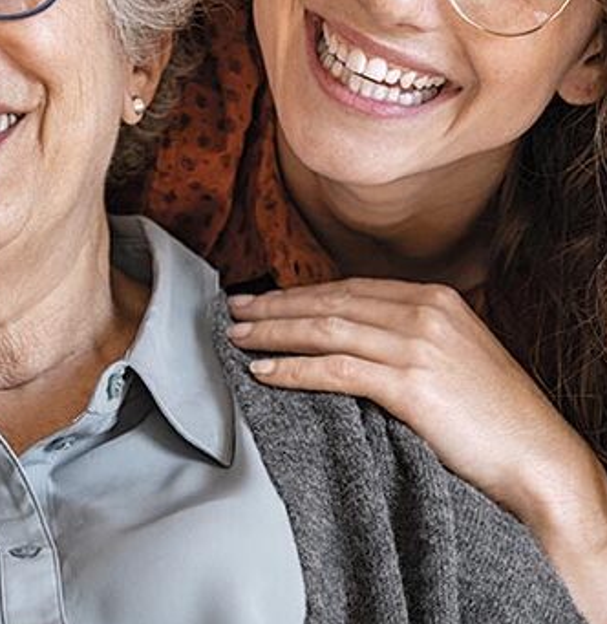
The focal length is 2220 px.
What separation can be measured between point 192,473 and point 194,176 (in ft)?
1.16

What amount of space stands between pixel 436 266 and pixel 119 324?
0.38m

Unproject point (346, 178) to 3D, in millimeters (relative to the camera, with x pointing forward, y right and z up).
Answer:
(1817, 35, 109)

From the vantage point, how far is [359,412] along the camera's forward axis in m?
1.67

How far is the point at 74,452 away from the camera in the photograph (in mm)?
1629

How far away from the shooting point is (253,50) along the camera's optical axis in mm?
1948

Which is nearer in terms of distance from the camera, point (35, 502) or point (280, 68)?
point (35, 502)

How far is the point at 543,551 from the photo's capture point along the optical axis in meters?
1.72

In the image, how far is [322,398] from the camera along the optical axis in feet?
5.50

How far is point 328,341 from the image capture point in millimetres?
1692

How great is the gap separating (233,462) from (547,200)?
1.58 feet

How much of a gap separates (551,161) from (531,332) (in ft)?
0.51

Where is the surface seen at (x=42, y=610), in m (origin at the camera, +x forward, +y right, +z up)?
(1.52, -0.18, -0.20)

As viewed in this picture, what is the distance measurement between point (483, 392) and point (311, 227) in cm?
32

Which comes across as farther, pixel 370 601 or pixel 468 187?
pixel 468 187

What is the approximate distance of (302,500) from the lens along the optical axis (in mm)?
1603

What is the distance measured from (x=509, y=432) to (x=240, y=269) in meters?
0.31

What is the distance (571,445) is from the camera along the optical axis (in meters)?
1.77

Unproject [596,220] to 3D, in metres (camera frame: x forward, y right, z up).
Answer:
(1.88, 0.25, 0.08)

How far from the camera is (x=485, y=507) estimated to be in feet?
5.41
